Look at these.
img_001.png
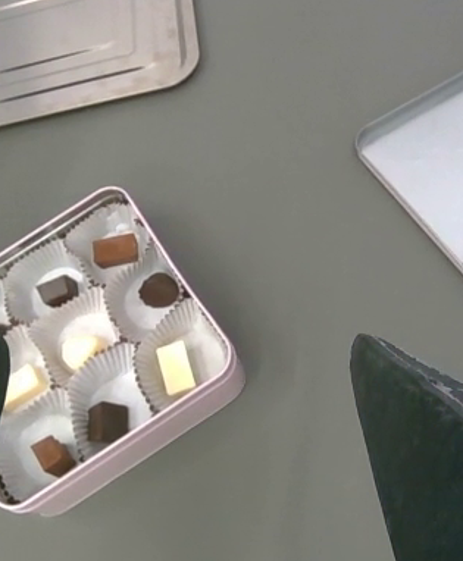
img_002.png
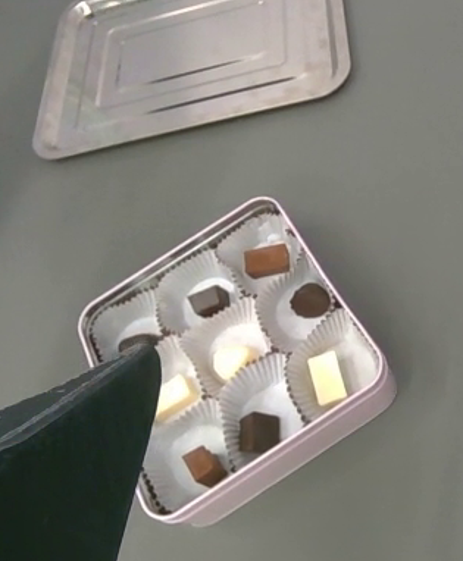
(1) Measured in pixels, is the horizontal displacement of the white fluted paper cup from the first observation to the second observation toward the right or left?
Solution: right
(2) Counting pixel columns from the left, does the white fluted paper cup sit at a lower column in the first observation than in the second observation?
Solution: yes
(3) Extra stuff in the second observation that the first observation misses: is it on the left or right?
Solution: left
